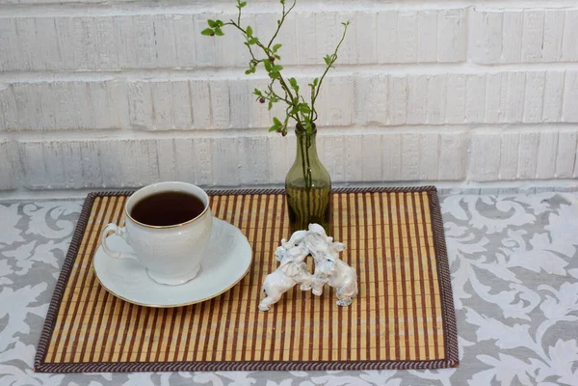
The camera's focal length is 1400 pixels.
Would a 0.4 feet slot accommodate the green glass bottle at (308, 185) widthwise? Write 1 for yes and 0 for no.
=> 1
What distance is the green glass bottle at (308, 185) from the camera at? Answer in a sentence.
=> Measured from the camera, the green glass bottle at (308, 185) is 5.0 feet away.
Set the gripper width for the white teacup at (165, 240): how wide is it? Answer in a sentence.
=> From the image, the width of the white teacup at (165, 240) is estimated at 0.3 feet.
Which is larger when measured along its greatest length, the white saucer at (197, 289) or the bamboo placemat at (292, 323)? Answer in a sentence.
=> The bigger of the two, the white saucer at (197, 289) or the bamboo placemat at (292, 323), is the bamboo placemat.
